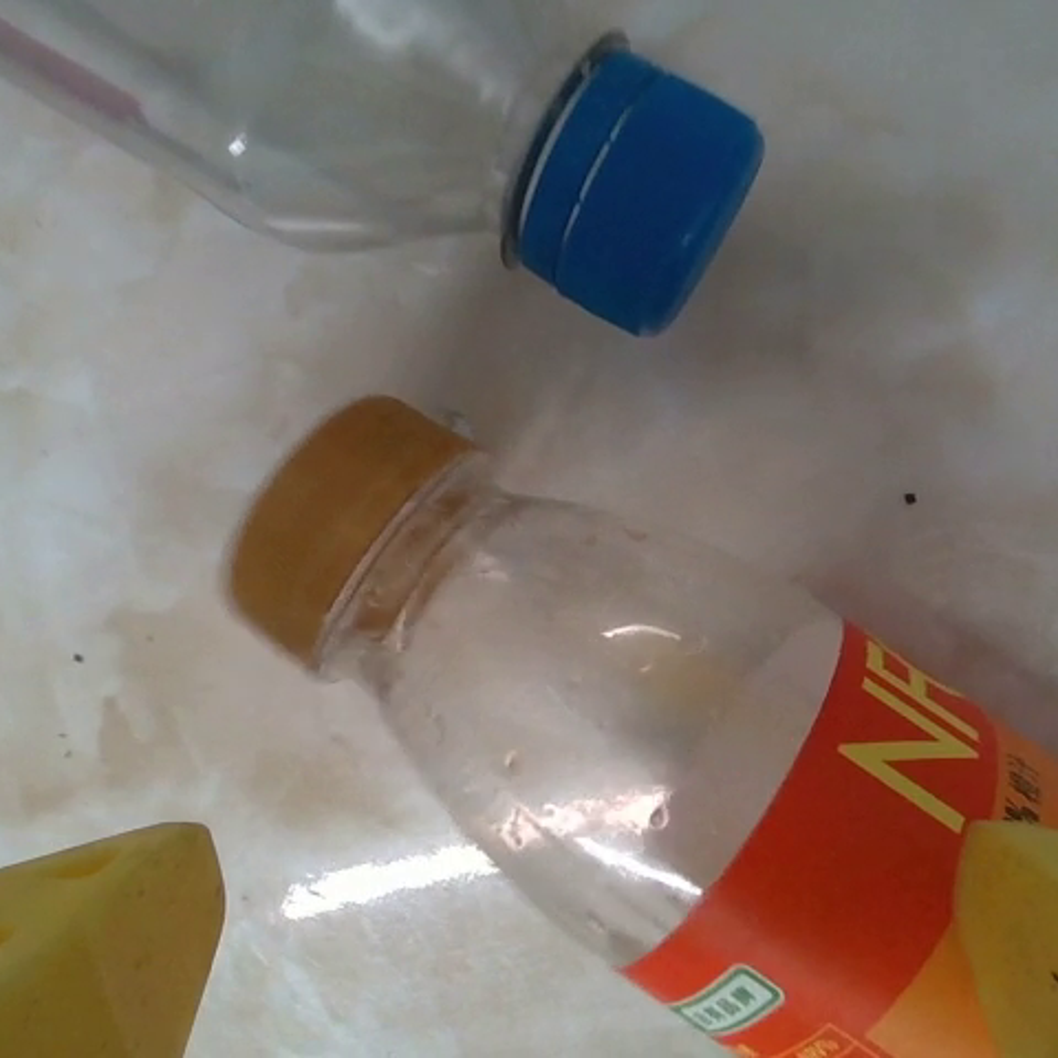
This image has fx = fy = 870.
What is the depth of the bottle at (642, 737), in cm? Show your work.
Actual size: about 9.8 cm
Edge pixels: (268, 488), (957, 947)
Size in the image = sqrt((957 - 268)^2 + (947 - 488)^2) = 828 px
Depth = focal length * actual size / size in the image = 870 * 9.8 / 828 = 10.3 cm
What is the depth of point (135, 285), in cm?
15.2
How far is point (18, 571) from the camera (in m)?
0.167
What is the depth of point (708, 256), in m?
0.104
